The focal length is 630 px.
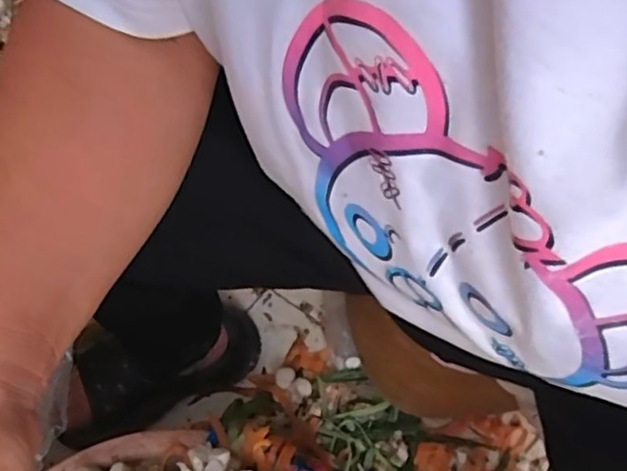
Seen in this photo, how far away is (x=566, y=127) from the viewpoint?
0.175 m

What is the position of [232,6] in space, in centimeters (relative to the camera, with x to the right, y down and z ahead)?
(-3.0, -8.0, 23.5)

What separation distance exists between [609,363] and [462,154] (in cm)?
8.2

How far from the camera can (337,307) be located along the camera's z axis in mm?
795

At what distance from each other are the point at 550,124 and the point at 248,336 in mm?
608

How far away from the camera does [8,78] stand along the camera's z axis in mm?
280

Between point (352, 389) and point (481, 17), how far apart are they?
59.6 cm

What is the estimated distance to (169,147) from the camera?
0.315m

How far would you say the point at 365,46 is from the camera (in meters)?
0.204

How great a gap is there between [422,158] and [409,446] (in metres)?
0.557

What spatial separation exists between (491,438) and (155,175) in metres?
0.562

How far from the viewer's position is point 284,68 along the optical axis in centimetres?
23.5

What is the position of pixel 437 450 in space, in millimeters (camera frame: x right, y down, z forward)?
(139, 245, 703)

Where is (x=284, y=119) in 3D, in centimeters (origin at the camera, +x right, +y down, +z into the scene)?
(-1.2, -4.3, 24.7)

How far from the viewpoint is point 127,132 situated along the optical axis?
0.291 meters

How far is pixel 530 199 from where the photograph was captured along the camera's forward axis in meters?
0.182

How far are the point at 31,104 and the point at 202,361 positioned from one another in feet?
1.636

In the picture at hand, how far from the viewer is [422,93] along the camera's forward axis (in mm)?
203
